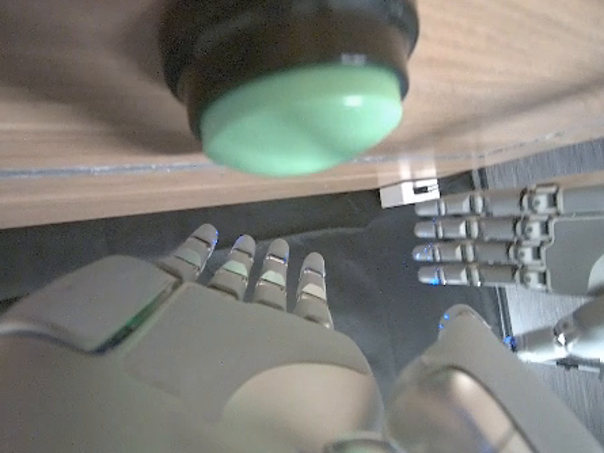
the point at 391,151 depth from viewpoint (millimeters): 336
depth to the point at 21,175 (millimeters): 192
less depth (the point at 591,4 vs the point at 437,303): point at 591,4
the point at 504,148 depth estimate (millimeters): 496
